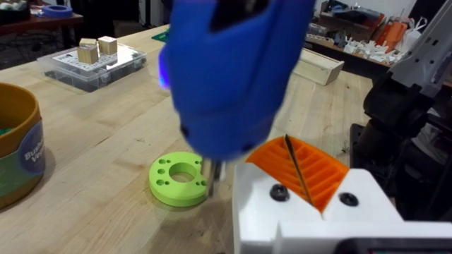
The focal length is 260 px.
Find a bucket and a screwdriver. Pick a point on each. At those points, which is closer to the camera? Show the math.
Bucket: at (17, 147), depth ≈ 27.2 cm
Screwdriver: at (233, 70), depth ≈ 7.2 cm
Compare the depths: 7.2 < 27.2
Answer: screwdriver
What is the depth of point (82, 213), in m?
0.30
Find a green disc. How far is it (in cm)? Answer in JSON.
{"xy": [179, 179], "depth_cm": 36.6}
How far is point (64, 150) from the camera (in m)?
0.38
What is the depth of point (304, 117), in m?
0.58
